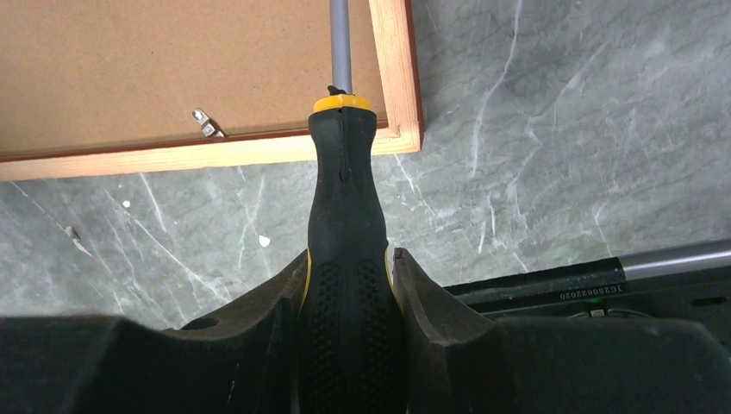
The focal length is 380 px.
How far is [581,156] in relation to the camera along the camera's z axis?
0.185m

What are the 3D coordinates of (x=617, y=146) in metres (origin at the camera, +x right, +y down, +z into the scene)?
(0.118, -0.028, 0.178)

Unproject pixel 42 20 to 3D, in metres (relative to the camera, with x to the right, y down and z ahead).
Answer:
(-0.166, -0.093, 0.187)

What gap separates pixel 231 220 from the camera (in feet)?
0.850

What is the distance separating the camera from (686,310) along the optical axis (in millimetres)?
216

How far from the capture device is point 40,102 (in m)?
0.218

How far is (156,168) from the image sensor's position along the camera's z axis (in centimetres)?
21.8

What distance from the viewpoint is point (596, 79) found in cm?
16.3

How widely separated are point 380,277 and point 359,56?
111 millimetres

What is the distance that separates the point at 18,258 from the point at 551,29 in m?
0.462

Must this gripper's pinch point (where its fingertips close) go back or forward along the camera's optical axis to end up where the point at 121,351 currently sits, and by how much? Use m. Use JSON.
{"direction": "back", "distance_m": 0.118}

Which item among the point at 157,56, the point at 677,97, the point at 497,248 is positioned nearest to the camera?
the point at 677,97

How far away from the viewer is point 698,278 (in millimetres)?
205

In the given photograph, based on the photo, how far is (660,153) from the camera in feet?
0.577

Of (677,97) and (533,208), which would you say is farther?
(533,208)

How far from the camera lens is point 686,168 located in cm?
17.8

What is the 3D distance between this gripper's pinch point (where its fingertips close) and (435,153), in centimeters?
7.9

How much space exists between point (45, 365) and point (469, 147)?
18.6cm

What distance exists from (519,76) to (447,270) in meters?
0.129

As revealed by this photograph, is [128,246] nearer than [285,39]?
No

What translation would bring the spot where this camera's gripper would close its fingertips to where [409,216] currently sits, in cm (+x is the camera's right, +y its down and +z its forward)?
(2.8, -1.2, 7.8)

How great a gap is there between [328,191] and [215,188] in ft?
0.545

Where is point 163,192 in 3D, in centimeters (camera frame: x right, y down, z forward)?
(-14.4, -0.9, 25.6)

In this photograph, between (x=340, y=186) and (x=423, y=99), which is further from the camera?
(x=423, y=99)

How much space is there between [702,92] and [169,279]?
0.368 meters

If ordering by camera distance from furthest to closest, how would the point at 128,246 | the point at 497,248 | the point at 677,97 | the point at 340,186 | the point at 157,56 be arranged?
the point at 128,246 > the point at 497,248 > the point at 157,56 > the point at 677,97 > the point at 340,186

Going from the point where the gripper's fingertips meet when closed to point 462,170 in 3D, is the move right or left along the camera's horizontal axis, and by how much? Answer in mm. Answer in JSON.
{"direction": "right", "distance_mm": 54}
